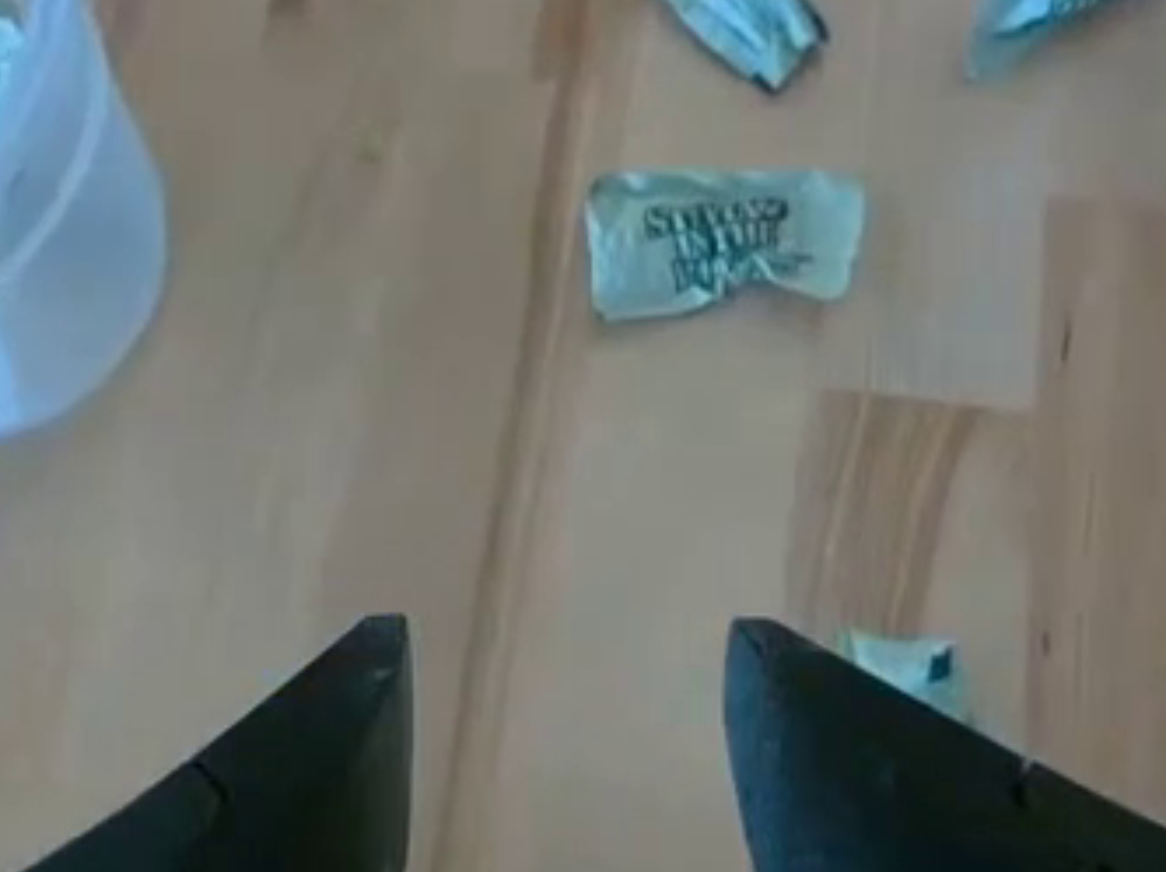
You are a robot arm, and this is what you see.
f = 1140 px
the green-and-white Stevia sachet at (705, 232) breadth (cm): 2.6
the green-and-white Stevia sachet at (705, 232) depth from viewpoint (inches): 9.1
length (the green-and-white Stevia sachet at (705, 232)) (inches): 2.1
